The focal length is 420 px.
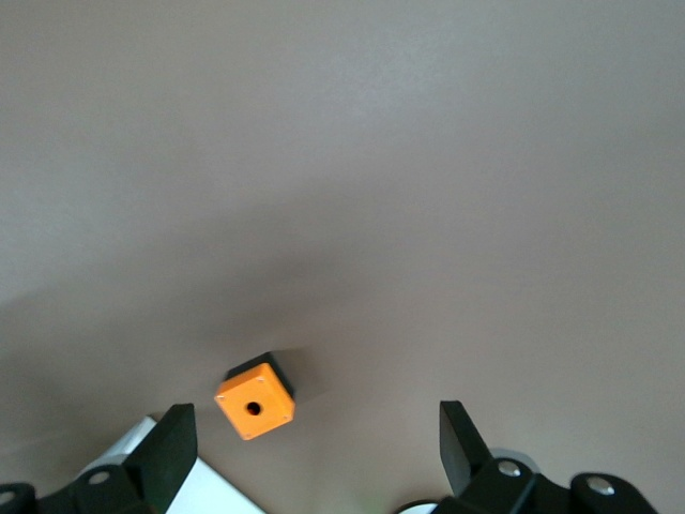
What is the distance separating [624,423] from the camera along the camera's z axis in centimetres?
63.5

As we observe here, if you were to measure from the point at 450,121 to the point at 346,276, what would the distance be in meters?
0.24

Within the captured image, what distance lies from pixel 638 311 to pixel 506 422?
248 mm

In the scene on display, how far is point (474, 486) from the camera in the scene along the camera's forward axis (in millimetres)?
103

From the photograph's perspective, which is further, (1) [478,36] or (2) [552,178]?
(2) [552,178]

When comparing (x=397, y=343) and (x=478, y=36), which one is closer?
(x=478, y=36)

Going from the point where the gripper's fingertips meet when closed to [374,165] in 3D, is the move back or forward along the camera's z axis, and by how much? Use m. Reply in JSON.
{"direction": "forward", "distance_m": 0.353}

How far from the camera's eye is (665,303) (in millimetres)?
579

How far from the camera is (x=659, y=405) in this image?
0.63 metres

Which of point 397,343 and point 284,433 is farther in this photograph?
point 284,433

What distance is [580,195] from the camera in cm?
53.3

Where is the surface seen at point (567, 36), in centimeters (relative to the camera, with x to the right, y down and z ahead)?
(26.1, -25.9, 47.9)

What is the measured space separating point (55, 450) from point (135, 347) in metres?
0.23

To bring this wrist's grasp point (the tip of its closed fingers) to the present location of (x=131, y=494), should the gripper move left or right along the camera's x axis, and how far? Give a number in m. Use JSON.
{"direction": "left", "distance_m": 0.040}

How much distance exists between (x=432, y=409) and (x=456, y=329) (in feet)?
0.44

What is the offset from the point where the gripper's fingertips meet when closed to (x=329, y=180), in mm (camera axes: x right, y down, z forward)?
(-9, -158, 357)

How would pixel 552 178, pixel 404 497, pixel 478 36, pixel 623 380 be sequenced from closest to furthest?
1. pixel 478 36
2. pixel 552 178
3. pixel 623 380
4. pixel 404 497

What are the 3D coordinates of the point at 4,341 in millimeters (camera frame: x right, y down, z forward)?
(-474, 115, 571)

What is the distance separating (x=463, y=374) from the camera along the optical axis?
60.4 centimetres

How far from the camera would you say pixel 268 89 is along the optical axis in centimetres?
48.9

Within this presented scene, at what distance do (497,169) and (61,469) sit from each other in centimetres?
77.4

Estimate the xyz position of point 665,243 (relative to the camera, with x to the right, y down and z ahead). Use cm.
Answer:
(43.2, -2.0, 55.3)

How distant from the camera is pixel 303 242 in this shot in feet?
1.78

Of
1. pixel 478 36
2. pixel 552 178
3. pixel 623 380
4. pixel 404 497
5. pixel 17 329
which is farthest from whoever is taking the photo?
pixel 404 497

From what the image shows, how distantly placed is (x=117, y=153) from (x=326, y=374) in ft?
1.31

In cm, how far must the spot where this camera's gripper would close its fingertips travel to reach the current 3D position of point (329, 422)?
49.4

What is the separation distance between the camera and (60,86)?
18.99 inches
